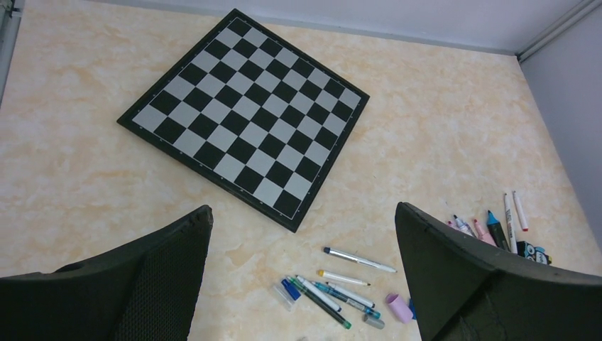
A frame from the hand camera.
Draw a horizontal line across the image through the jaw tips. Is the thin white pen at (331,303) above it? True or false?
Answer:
false
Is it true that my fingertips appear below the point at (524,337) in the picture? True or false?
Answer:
false
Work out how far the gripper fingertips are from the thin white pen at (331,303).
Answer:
0.362 m
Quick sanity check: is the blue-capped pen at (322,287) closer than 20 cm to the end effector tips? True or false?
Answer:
false
